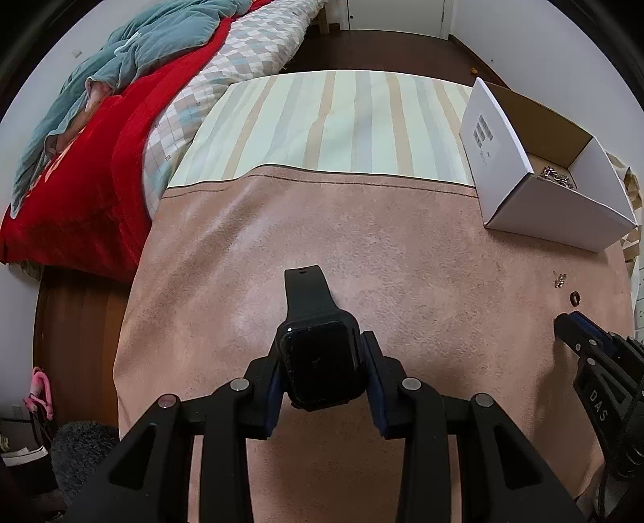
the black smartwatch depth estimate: 0.089 m.
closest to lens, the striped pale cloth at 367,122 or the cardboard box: The cardboard box.
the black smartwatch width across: 0.033 m.
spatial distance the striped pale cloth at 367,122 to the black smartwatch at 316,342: 0.211 m.
